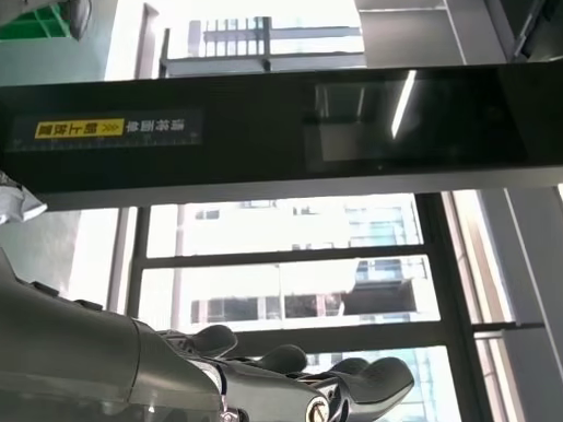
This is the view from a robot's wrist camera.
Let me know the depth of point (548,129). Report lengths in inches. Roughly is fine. About 19in from the camera.
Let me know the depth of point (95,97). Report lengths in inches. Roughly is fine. About 20in from the camera.
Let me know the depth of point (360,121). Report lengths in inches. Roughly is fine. About 19in from the camera.
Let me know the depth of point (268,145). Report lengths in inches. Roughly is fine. About 19in from the camera.
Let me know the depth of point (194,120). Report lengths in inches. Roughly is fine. About 19in from the camera.
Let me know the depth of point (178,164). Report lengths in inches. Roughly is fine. About 18in from the camera.
